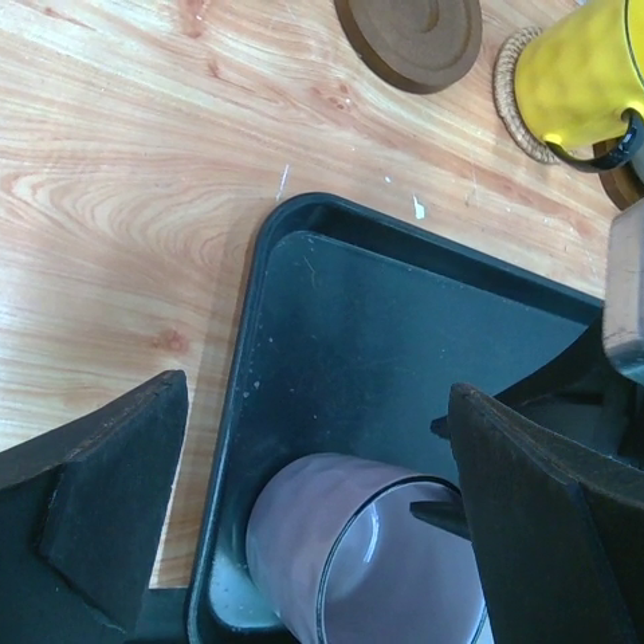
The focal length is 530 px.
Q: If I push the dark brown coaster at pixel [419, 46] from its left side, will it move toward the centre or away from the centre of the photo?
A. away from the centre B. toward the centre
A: A
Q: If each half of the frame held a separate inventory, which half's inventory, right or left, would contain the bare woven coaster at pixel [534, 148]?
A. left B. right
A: B
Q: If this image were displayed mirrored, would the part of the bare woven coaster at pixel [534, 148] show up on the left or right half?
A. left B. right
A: A
